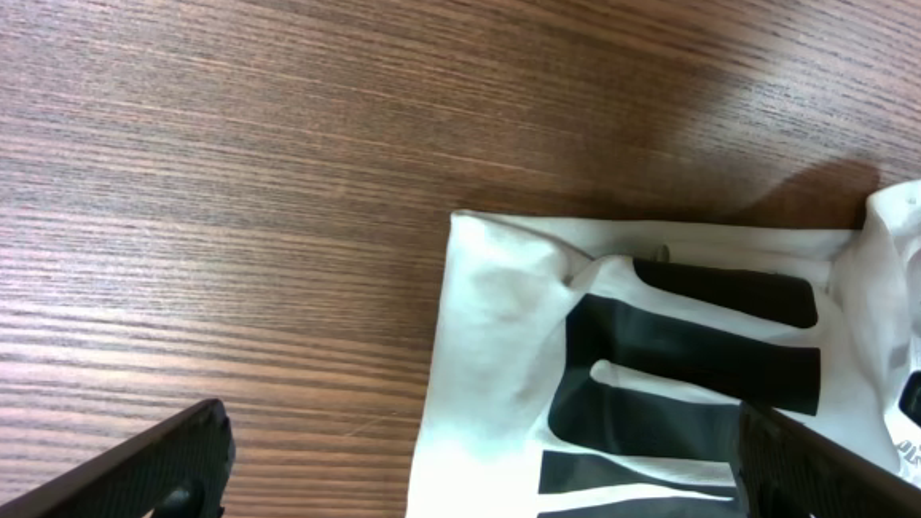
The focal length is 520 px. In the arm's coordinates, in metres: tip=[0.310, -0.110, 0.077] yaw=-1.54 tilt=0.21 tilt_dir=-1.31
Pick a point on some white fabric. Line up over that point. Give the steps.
White fabric: at (525, 263)
Where the gripper would land: (428, 238)
Offset right in the image ≈ 0.028 m
Offset up in the image ≈ -0.002 m
Image right, in the arm's axes = (cos(yaw), sin(yaw)) = (cos(-1.54), sin(-1.54)) = (0.031, -1.000)
Image up, in the arm's axes = (-sin(yaw), cos(yaw)) = (1.000, 0.031)
Move = offset right × image right + offset up × image up = 0.028 × (0.031, -1.000) + (-0.002) × (1.000, 0.031) = (-0.001, -0.028) m
Goal = tip + move = (0.310, -0.110) + (-0.001, -0.028) = (0.309, -0.138) m
Distance to move = √((-0.001)² + (-0.028)²) = 0.028 m
Lined up before the move (within 0.02 m)? 0.028 ≥ 0.02, so no
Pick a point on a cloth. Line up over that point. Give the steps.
Cloth: at (623, 324)
Where the gripper would land: (428, 238)
Offset right in the image ≈ 0.058 m
Offset up in the image ≈ -0.021 m
Image right, in the arm's axes = (cos(yaw), sin(yaw)) = (cos(-1.54), sin(-1.54)) = (0.031, -1.000)
Image up, in the arm's axes = (-sin(yaw), cos(yaw)) = (1.000, 0.031)
Move = offset right × image right + offset up × image up = 0.058 × (0.031, -1.000) + (-0.021) × (1.000, 0.031) = (-0.019, -0.059) m
Goal = tip + move = (0.310, -0.110) + (-0.019, -0.059) = (0.291, -0.169) m
Distance to move = √((-0.019)² + (-0.059)²) = 0.062 m
Lined up before the move (within 0.02 m)? 0.062 ≥ 0.02, so no
